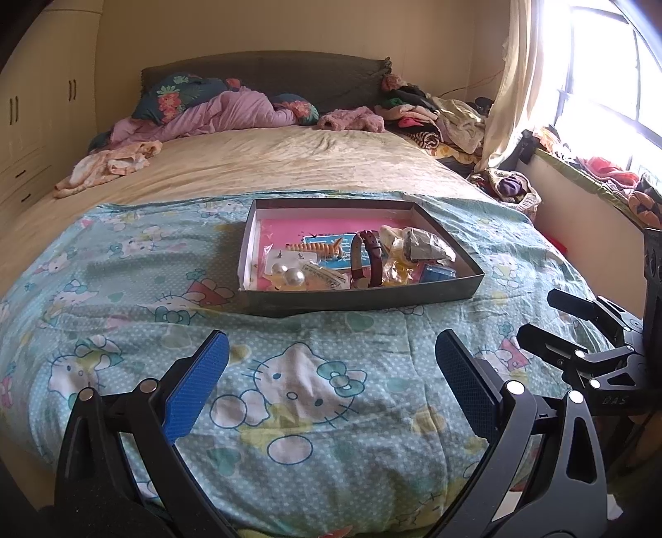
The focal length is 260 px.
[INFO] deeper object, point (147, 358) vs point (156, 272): Point (156, 272)
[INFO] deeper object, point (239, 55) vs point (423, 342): Point (239, 55)
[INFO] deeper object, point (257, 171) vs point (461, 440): Point (257, 171)
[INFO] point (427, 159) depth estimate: 966 mm
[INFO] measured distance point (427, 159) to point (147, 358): 1111 mm
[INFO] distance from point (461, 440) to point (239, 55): 2381 mm
